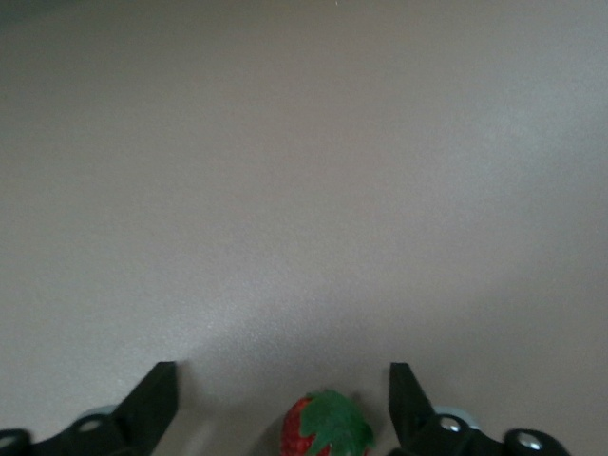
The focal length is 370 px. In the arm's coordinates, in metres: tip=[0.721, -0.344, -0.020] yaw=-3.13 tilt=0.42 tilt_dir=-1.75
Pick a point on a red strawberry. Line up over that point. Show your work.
Red strawberry: at (325, 428)
Going straight down, the gripper lands at: (283, 371)
Offset right in the picture ≈ 0.014 m
Offset up in the picture ≈ -0.019 m
Picture right, in the arm's axes = (cos(yaw), sin(yaw)) = (cos(-3.13), sin(-3.13)) = (-1.000, -0.012)
Picture up, in the arm's axes = (-sin(yaw), cos(yaw)) = (0.012, -1.000)
Move = offset right * picture right + offset up * picture up = 0.014 * (-1.000, -0.012) + (-0.019) * (0.012, -1.000) = (-0.014, 0.019) m
Goal = tip + move = (0.721, -0.344) + (-0.014, 0.019) = (0.707, -0.325) m
Length of the move = sqrt((-0.014)^2 + 0.019^2) = 0.024 m
Lined up before moving (within 0.02 m)? 0.024 >= 0.02, so no
